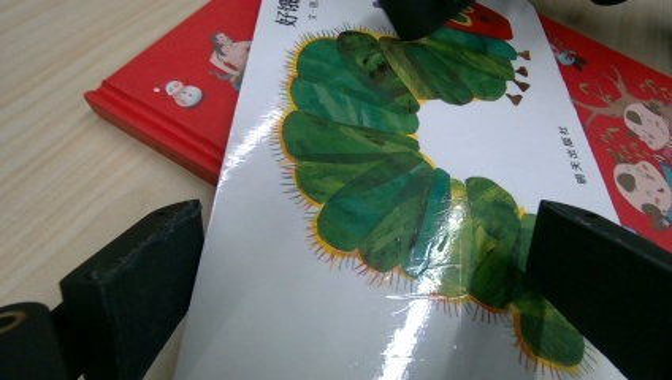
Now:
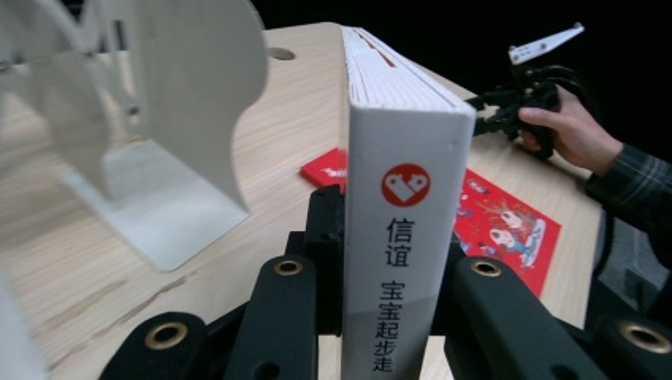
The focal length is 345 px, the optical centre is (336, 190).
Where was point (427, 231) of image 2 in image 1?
moved
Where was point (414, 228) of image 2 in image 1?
moved
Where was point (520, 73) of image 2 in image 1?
out of view
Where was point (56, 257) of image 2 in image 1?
out of view
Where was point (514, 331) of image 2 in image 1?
on the gripper
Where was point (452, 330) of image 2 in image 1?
on the gripper
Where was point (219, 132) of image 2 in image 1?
out of view
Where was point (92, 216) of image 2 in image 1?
out of view
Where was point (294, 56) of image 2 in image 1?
out of view
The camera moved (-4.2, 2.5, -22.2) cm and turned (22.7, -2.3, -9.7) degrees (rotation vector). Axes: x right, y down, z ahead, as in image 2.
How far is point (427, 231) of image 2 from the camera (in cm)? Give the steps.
Same point in image 1: it moved, so can't triangulate
Depth by eye ≈ 6.0 cm
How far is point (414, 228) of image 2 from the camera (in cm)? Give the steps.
Same point in image 1: it moved, so can't triangulate
Depth by eye ≈ 6.0 cm
